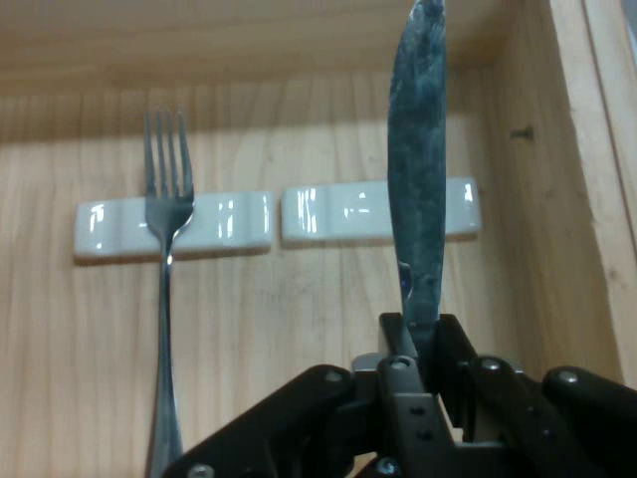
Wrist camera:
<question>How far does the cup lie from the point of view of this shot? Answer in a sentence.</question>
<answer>I can't spot any cup.</answer>
